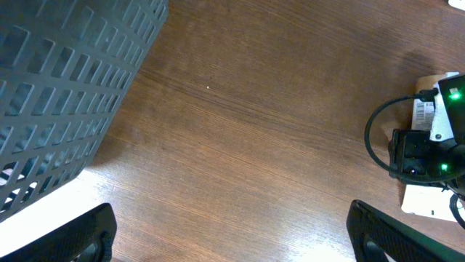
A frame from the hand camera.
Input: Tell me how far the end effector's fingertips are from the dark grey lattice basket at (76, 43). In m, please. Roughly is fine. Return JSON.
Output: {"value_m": 0.20}
